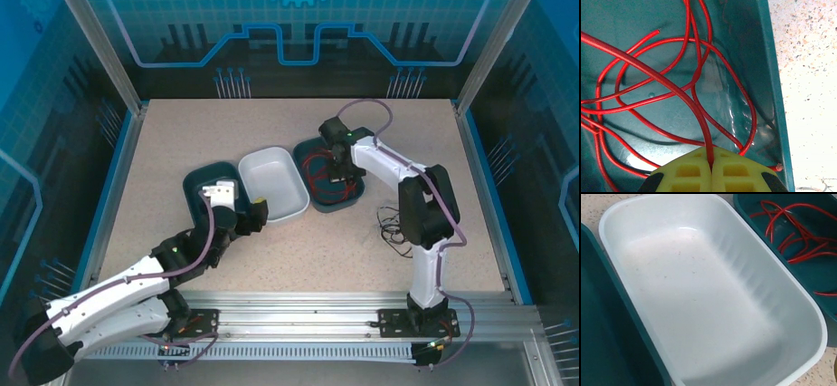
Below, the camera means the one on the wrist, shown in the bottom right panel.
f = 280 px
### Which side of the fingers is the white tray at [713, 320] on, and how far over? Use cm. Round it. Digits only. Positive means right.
2

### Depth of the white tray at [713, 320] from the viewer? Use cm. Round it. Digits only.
31

